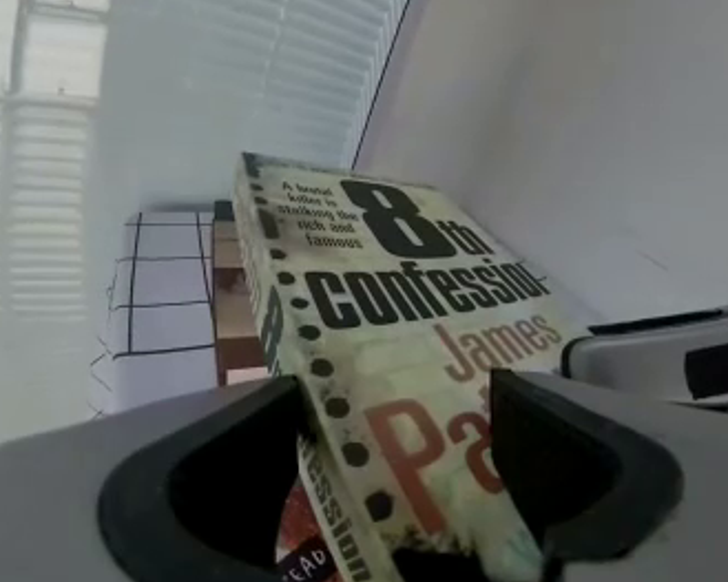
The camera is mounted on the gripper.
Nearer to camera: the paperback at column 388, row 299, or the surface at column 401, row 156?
The paperback at column 388, row 299, it seems.

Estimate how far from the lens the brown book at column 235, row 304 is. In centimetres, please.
I'd estimate 26.0 centimetres.

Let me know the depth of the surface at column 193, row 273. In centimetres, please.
The depth is 30.9 centimetres.

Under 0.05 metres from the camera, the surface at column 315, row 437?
no

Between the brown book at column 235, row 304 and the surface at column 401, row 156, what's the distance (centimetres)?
My estimate is 36.4 centimetres.

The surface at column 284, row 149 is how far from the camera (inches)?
About 17.0 inches.

